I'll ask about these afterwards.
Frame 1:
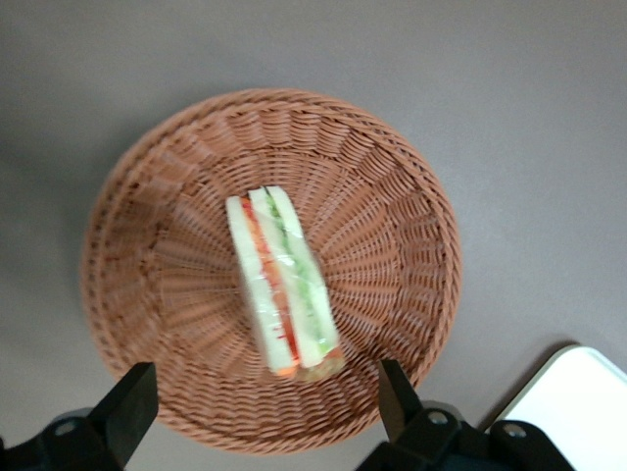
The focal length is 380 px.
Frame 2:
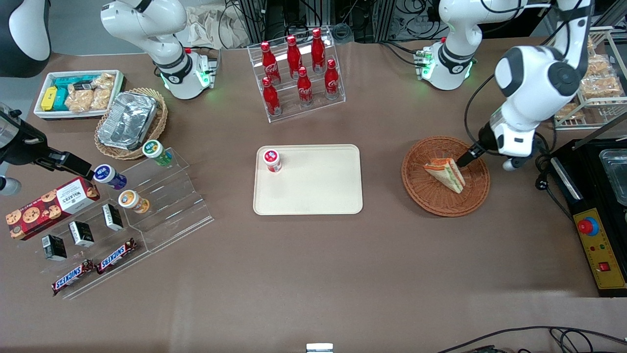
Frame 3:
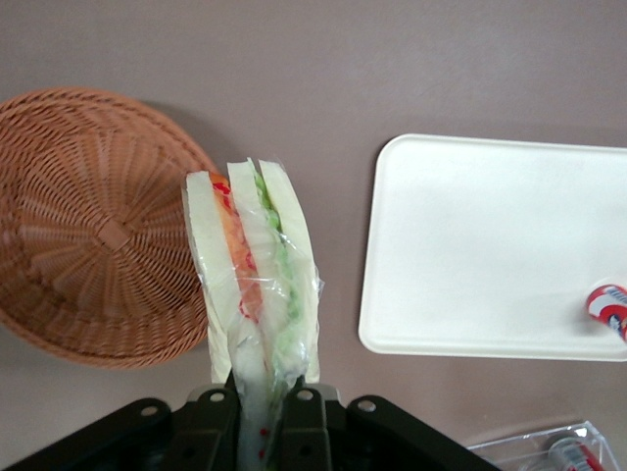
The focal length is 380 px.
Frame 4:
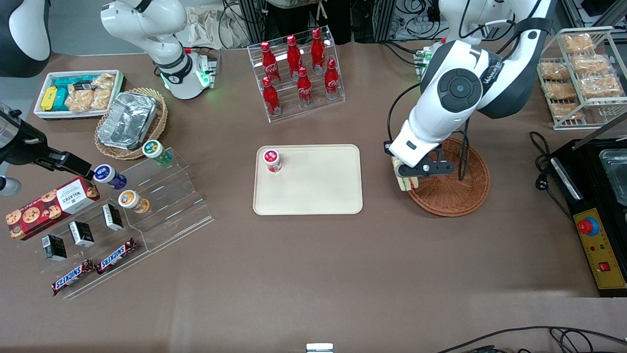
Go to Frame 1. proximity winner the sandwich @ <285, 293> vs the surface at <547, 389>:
The sandwich @ <285, 293>
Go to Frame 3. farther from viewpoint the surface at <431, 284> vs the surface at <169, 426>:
The surface at <431, 284>
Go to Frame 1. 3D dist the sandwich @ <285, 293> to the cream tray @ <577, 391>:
358 millimetres
